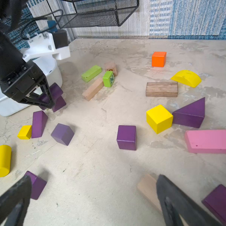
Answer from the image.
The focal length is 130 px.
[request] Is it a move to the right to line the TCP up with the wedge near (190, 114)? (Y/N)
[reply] Y.
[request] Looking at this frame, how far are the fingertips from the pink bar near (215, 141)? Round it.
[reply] 0.19 m.
